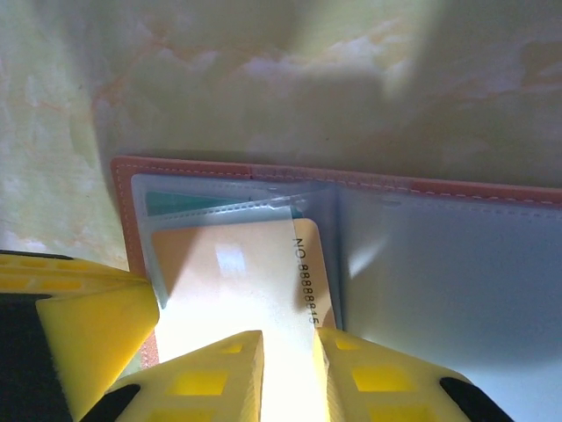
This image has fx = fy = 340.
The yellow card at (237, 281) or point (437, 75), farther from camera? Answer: yellow card at (237, 281)
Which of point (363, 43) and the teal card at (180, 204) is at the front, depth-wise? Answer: point (363, 43)
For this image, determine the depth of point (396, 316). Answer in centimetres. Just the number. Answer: 9.3
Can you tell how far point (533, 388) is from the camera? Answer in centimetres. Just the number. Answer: 8.2
